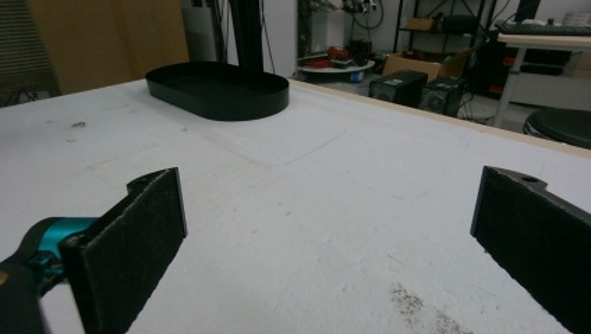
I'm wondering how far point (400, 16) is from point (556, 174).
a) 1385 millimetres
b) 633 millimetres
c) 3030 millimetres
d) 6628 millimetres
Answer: c
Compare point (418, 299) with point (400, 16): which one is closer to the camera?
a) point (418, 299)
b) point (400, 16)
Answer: a
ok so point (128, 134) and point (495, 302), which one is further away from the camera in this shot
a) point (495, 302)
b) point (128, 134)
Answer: b
